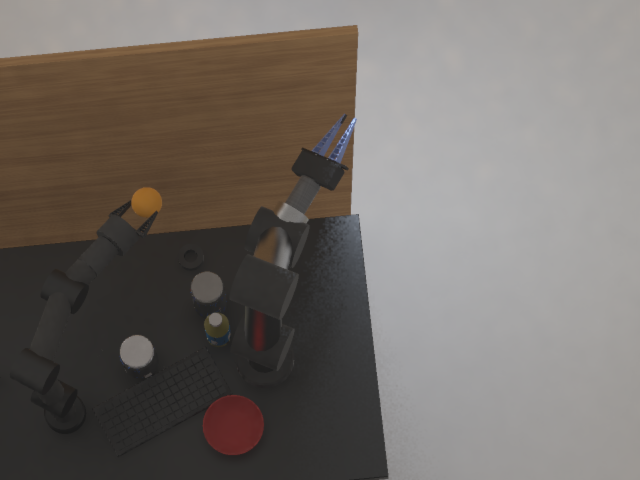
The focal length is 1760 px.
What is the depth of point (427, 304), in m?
4.895
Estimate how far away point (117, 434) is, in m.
4.067
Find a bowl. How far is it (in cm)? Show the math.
Pixel: (233, 425)
Edges: (203, 425), (263, 425)
Size in pixels = 263 - 203 = 60 px
True size ≈ 13.8 cm
Depth = focal length × true size / size in pixels = 1760 × 13.8 / 60 = 404.8 cm
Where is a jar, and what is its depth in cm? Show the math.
Pixel: (138, 356)
Edges: (123, 363), (154, 349)
Size in pixels = √((154 - 123)² + (363 - 349)²) = 34 px
True size ≈ 7.7 cm
Depth = focal length × true size / size in pixels = 1760 × 7.7 / 34 = 398.6 cm
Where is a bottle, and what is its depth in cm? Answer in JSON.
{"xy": [217, 329], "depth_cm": 403.6}
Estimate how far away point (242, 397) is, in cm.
407.2
